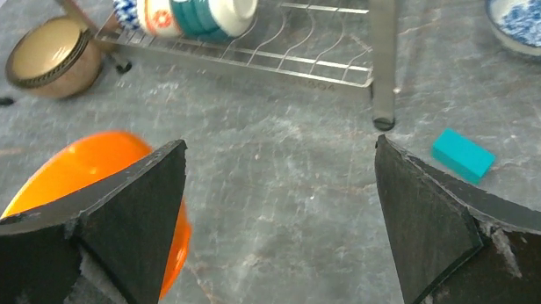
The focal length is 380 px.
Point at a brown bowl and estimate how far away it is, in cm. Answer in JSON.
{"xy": [54, 64], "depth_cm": 49.3}
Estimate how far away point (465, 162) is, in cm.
34.2
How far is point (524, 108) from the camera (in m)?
0.381
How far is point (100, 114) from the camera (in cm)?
52.0
